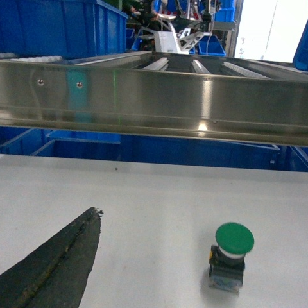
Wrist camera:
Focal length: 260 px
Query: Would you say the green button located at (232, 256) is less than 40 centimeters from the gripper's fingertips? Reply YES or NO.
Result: YES
